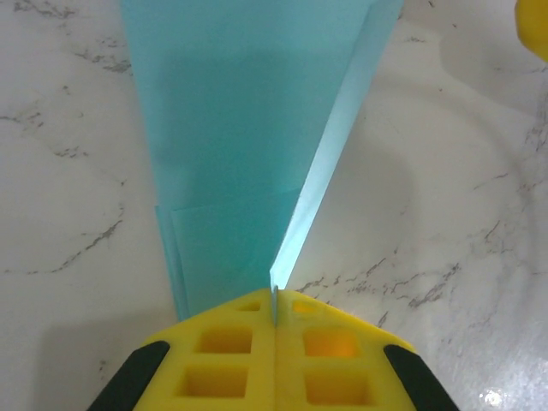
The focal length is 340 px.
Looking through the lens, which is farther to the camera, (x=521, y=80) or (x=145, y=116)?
(x=521, y=80)

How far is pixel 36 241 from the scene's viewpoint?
0.256 feet

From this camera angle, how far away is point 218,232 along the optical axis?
93 mm

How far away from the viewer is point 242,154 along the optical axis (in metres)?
0.100

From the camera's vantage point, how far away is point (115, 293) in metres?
0.083

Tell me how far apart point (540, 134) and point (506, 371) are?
114 mm

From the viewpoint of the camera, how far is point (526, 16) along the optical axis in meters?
0.096

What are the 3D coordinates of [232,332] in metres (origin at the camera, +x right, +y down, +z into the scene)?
(-0.008, 0.027, 0.070)

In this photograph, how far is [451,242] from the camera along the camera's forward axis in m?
0.129

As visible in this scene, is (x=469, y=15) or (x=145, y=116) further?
(x=469, y=15)

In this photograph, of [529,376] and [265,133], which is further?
[529,376]

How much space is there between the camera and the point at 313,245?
106 millimetres

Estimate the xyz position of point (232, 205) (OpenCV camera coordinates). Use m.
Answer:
(-0.012, 0.001, 0.096)

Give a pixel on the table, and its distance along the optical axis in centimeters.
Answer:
(446, 214), 13.0 centimeters

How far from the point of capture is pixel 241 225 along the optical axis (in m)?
0.096

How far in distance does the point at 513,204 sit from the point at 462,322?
0.061 metres

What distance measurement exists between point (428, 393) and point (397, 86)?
0.114 m
